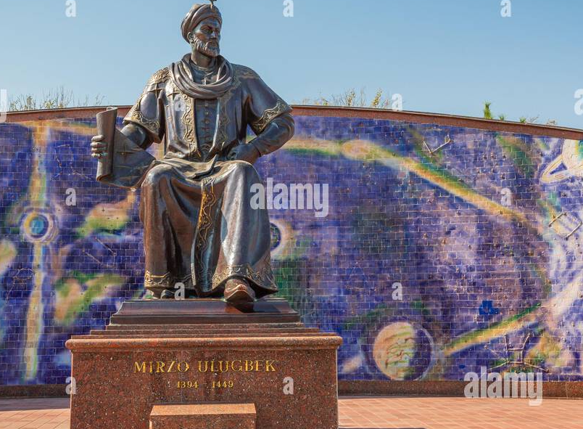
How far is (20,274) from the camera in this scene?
12348 mm

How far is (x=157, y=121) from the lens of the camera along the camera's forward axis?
22.3ft

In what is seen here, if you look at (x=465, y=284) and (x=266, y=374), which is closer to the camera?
(x=266, y=374)

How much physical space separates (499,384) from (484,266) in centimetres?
202

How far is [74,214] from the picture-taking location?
503 inches

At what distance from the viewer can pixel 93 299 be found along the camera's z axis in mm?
12521

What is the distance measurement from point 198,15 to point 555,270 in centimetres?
815

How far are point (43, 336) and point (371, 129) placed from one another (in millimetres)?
6828

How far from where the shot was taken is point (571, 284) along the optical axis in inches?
477

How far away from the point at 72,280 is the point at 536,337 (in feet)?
26.2

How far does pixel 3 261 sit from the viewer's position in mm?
12345

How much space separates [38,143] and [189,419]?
9.11 metres

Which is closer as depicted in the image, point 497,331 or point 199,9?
point 199,9

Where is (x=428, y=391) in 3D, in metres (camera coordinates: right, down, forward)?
(2.36, 3.03, 12.37)

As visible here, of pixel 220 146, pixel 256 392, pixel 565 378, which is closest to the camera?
pixel 256 392

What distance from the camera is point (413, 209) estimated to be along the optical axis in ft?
42.7

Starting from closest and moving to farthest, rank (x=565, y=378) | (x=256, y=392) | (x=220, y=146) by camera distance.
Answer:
(x=256, y=392)
(x=220, y=146)
(x=565, y=378)

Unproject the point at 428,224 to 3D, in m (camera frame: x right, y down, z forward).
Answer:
(2.45, 0.18, 12.93)

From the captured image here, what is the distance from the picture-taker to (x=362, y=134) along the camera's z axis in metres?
13.4

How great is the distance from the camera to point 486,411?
395 inches

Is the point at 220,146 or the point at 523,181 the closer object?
the point at 220,146

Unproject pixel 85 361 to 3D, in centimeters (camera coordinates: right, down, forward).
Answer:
(-155, 110, 541)

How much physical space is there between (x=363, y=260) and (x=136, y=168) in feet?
23.3
